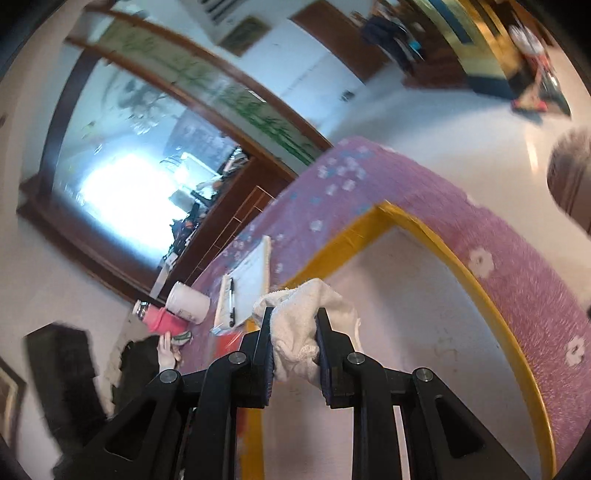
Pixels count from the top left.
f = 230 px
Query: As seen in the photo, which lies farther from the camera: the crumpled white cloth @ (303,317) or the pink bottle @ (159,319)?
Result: The pink bottle
